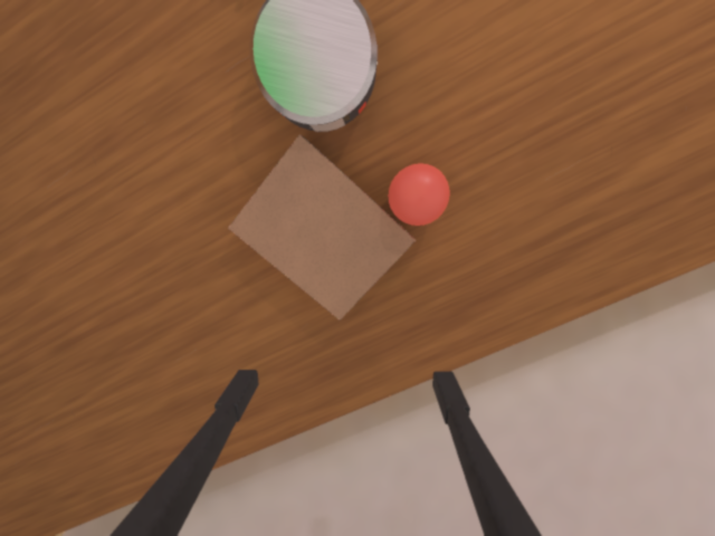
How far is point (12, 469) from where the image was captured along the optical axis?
0.342m

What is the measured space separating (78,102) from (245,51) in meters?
0.142

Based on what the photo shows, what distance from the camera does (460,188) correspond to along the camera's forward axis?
9.76 inches

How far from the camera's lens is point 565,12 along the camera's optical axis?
0.707ft

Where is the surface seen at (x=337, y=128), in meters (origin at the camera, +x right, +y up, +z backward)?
(-0.016, 0.110, -0.240)

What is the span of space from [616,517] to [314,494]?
0.253 metres

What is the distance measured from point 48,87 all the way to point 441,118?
312 mm

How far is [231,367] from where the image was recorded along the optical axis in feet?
0.979

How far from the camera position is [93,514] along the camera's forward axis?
35.5 centimetres

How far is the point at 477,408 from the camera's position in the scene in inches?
12.29

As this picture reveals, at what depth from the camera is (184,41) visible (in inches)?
9.00

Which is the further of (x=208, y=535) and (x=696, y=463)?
(x=208, y=535)

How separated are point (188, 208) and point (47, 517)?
424mm

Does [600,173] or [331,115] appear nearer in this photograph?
[331,115]

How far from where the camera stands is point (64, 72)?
0.237m

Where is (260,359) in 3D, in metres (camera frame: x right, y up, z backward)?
(-0.094, -0.089, -0.295)

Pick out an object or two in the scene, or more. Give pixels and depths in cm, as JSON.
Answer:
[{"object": "ball", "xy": [419, 194], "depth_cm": 20.7}, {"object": "can", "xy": [314, 60], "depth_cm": 19.8}, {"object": "box", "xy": [321, 229], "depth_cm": 23.9}]

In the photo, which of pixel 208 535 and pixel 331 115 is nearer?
pixel 331 115
